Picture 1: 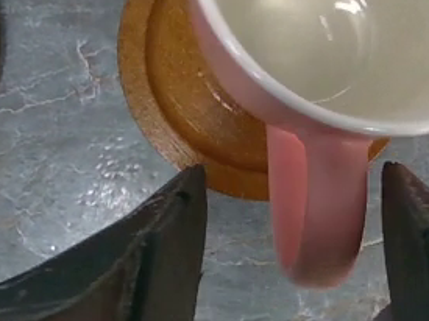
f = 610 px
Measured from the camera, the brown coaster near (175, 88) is 0.220 m away.
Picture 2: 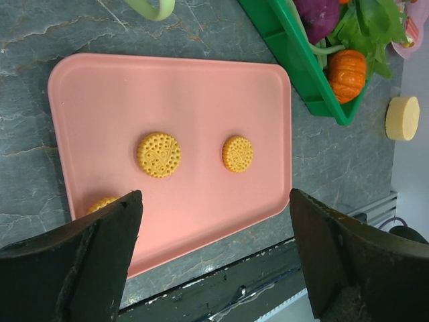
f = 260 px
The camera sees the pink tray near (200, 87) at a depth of 0.306 m.
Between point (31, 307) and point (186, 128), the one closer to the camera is point (31, 307).
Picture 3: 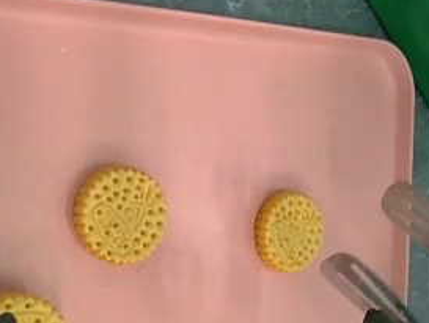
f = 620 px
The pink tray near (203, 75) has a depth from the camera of 0.335 m.
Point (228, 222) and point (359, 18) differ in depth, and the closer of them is point (228, 222).
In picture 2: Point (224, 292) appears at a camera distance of 0.375 m.
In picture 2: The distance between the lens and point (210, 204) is 0.338 m.
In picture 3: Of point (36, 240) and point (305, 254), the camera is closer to point (36, 240).
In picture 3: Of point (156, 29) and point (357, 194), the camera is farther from point (357, 194).
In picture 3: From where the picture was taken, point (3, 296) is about 0.253 m away.
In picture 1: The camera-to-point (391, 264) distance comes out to 0.134 m.
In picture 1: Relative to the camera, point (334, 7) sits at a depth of 0.183 m.
